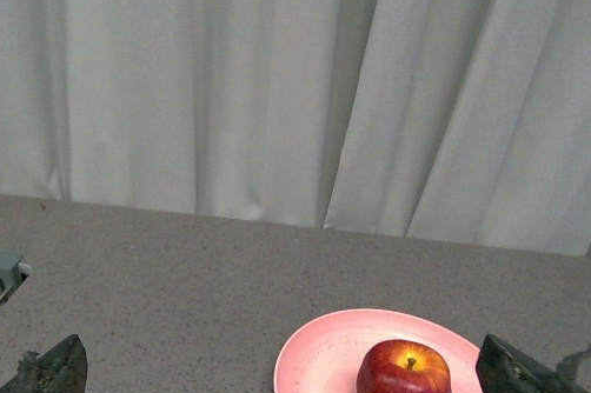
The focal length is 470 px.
Gripper direction (vertical, image) to get away from the apple: up.
The apple is out of line with the gripper, and to fix that it must be moved in the image to the left.
